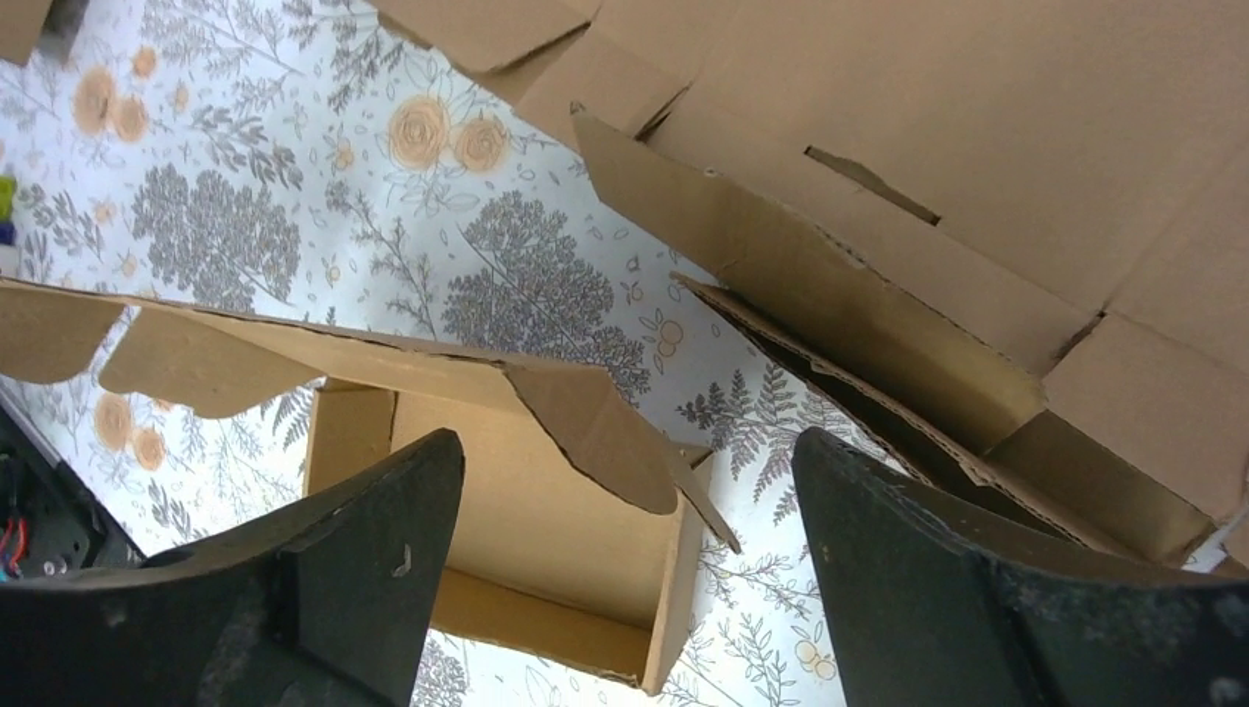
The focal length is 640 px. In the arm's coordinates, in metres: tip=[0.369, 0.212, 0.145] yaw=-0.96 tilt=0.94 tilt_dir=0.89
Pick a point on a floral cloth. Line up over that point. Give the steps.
Floral cloth: at (262, 161)
Where the gripper would land: (743, 406)
Error right in the image ≈ -0.289 m
Error up in the image ≈ 0.142 m
Image right, in the arm's axes = (cos(yaw), sin(yaw)) = (cos(-0.96), sin(-0.96)) = (0.574, -0.819)
Image up, in the arm's axes = (-sin(yaw), cos(yaw)) = (0.819, 0.574)
Move = error right × image right + error up × image up = -0.289 × (0.574, -0.819) + 0.142 × (0.819, 0.574) = (-0.050, 0.318) m
Target = tip + move = (0.369, 0.212) + (-0.050, 0.318) = (0.319, 0.530) m
Length of the move = √((-0.050)² + 0.318²) = 0.322 m
Already lined up (within 0.02 m)? 0.322 ≥ 0.02, so no
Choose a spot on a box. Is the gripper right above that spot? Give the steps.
Box: at (566, 588)
Where the gripper would land: (743, 406)
Error right in the image ≈ -0.088 m
Error up in the image ≈ -0.090 m
Image right, in the arm's axes = (cos(yaw), sin(yaw)) = (cos(-0.96), sin(-0.96)) = (0.574, -0.819)
Image up, in the arm's axes = (-sin(yaw), cos(yaw)) = (0.819, 0.574)
Move = error right × image right + error up × image up = -0.088 × (0.574, -0.819) + (-0.090) × (0.819, 0.574) = (-0.124, 0.020) m
Target = tip + move = (0.369, 0.212) + (-0.124, 0.020) = (0.245, 0.232) m
Length of the move = √((-0.124)² + 0.020²) = 0.126 m
Lined up (within 0.02 m)? 0.126 ≥ 0.02, so no
